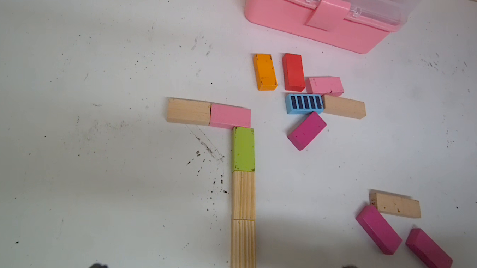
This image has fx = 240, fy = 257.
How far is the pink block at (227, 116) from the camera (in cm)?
35.4
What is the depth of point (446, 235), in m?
0.361
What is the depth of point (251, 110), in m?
0.364
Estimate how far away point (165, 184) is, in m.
0.305
